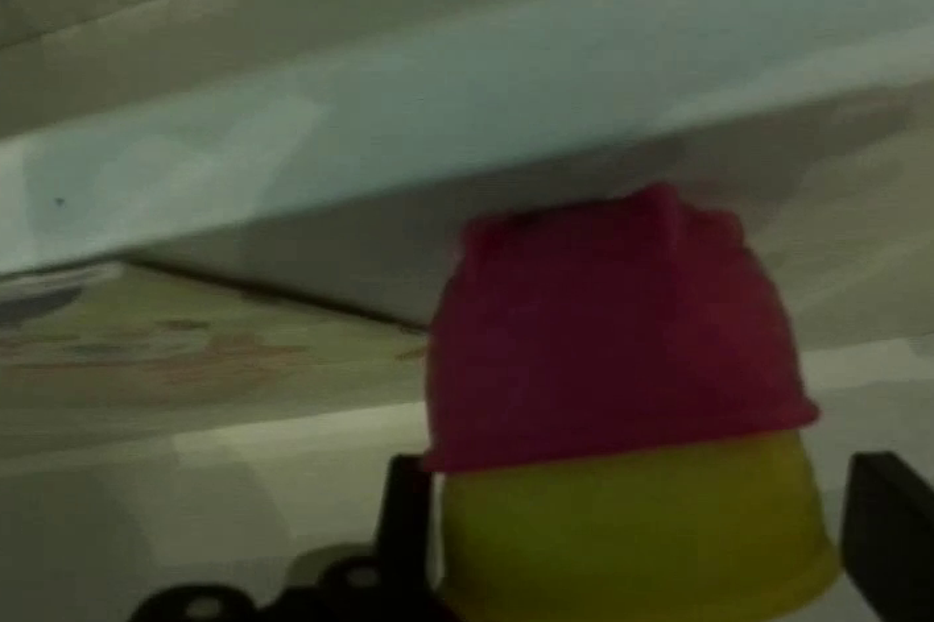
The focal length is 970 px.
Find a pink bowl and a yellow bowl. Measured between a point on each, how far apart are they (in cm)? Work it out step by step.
Pink bowl: pixel (619, 335), depth ≈ 13.1 cm
Yellow bowl: pixel (636, 540), depth ≈ 13.1 cm
Difference in the image plane ≈ 2.8 cm
Depth difference = 13.1 - 13.1 = 0.0 cm
Straight-line distance = √(difference in the image plane² + depth difference²) = √(2.8² + 0.0²) = 2.8 cm
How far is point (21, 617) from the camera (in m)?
0.631
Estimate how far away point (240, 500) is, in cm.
58.0
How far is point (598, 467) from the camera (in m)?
0.132
